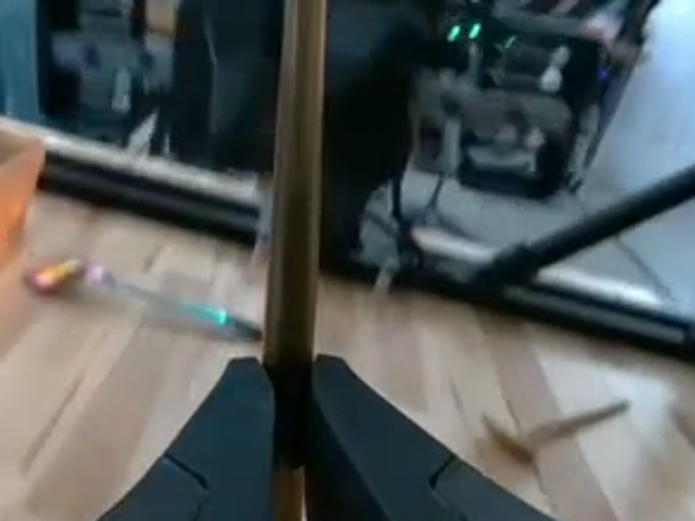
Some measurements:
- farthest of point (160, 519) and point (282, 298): point (282, 298)
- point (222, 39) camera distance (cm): 23
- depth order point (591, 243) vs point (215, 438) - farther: point (591, 243)
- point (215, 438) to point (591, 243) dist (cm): 64
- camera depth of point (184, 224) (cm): 67
